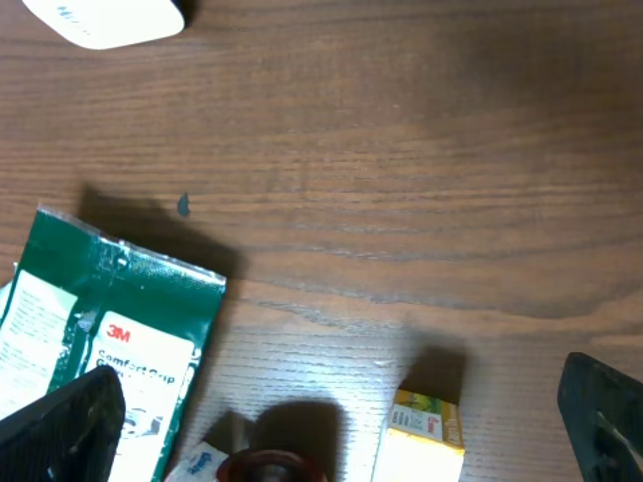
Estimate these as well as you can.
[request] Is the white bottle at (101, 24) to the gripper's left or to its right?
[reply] I'm going with left.
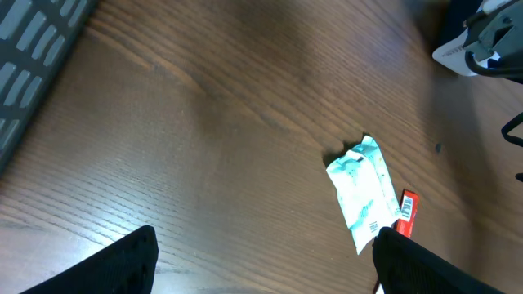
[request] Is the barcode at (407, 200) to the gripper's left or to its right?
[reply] I'm going with right.
